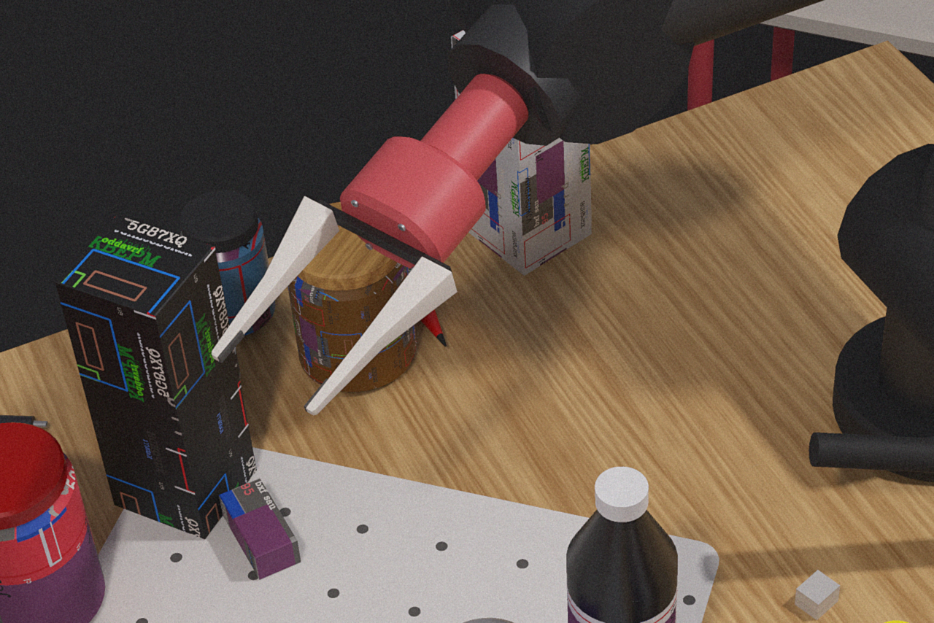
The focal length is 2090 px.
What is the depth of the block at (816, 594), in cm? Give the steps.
Real size ≈ 2.7 cm
Edges: (802, 609), (831, 580)
Size in the image = √((831 − 802)² + (609 − 580)²) = 41 px
Depth = focal length × real size ÷ size in the image = 2090 × 2.7 ÷ 41 = 137.6 cm
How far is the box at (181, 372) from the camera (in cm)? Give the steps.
Real size ≈ 10.2 cm
Edges: (84, 391), (236, 363)
Size in the image = √((236 − 84)² + (391 − 363)²) = 155 px
Depth = focal length × real size ÷ size in the image = 2090 × 10.2 ÷ 155 = 137.5 cm
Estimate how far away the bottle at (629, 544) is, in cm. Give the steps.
Real size ≈ 6.1 cm
Edges: (569, 544), (674, 544)
Size in the image = 674 − 569 = 105 px
Depth = focal length × real size ÷ size in the image = 2090 × 6.1 ÷ 105 = 121.4 cm
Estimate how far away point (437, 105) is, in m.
2.907
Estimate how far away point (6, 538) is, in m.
1.292
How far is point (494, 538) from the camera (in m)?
1.422
